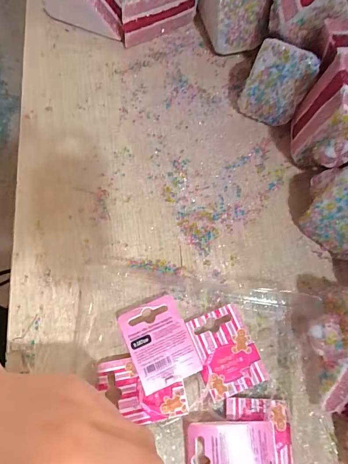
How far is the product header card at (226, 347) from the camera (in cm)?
24.3
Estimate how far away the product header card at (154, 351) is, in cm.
24.0
